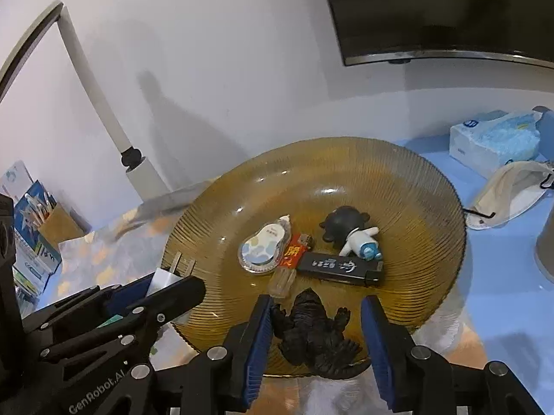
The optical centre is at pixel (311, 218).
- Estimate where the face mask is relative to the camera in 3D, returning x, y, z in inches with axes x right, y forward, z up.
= [8.9, 9.6, 1.7]
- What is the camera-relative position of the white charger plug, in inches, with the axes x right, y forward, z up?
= [-3.9, 6.0, -1.1]
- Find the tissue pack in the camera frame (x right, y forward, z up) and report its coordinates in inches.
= [9.4, 11.0, 4.9]
